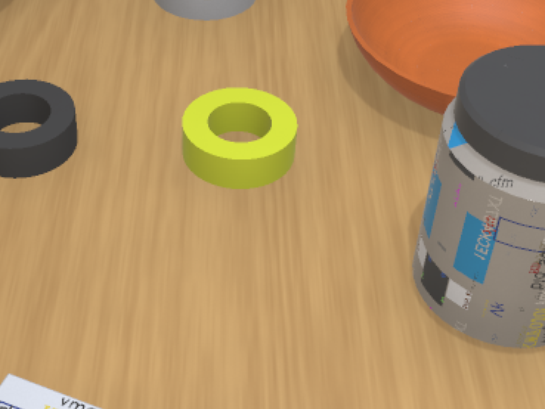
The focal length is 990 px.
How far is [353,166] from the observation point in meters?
0.50

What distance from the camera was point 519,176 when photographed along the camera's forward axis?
1.186ft

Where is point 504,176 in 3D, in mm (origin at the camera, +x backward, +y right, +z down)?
(-363, 83, -10)

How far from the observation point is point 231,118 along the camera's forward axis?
50.8 centimetres

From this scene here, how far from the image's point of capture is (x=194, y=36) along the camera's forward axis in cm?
57.7

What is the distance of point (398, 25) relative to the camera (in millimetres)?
573

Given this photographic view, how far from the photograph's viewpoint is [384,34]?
56.3 cm

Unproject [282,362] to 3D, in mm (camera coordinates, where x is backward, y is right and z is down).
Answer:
(-408, 4, 64)

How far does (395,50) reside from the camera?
56.2 centimetres

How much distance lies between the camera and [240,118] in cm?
50.9

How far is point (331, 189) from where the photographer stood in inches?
19.12
